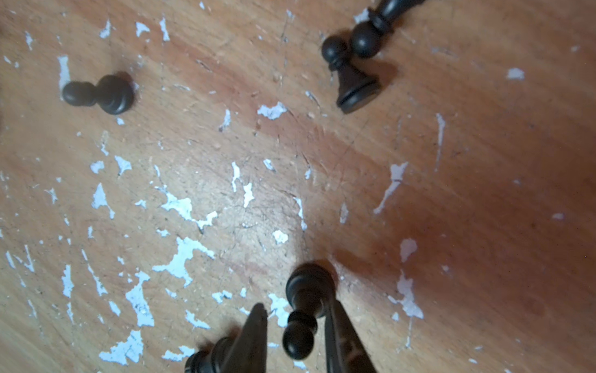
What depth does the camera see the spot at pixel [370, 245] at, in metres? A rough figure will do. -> 0.11
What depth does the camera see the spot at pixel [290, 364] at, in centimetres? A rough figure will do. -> 14
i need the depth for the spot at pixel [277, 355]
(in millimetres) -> 139
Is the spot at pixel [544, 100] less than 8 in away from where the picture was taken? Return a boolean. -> true
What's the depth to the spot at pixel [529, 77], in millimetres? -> 84
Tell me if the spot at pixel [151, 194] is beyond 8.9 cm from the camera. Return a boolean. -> true
